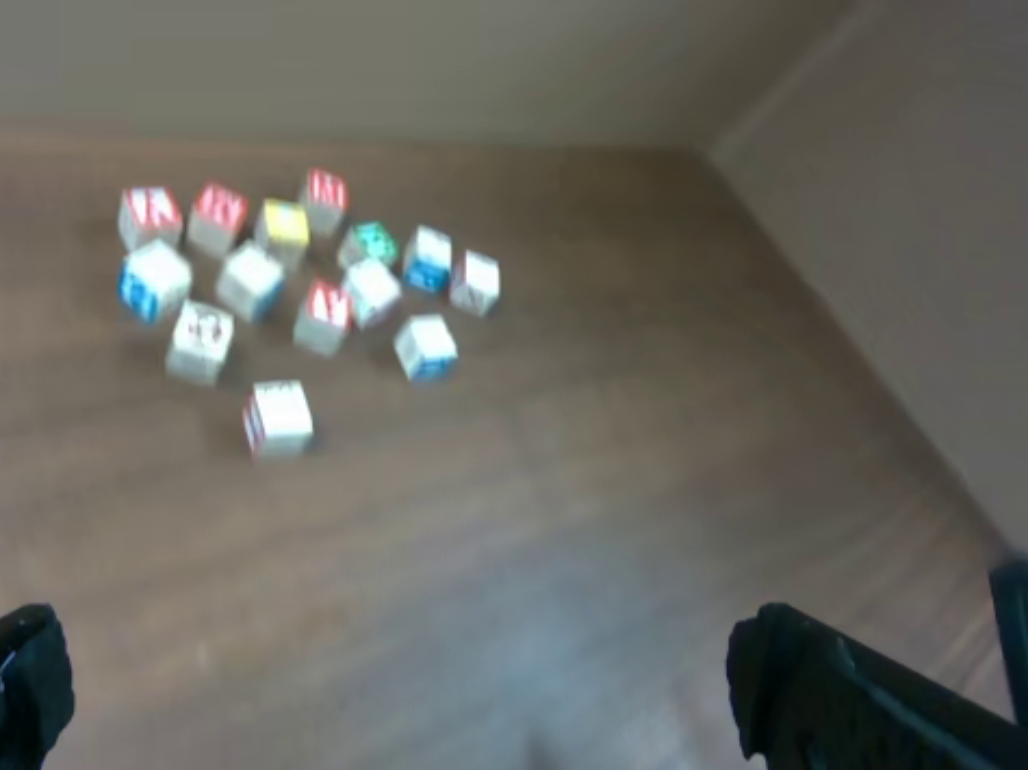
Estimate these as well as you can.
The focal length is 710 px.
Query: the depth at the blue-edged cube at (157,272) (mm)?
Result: About 422mm.
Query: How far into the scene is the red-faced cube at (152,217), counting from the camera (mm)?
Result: About 444mm.
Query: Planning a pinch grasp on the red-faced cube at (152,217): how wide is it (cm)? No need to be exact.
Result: About 4cm.
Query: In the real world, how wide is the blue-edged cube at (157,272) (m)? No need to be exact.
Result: About 0.04m.
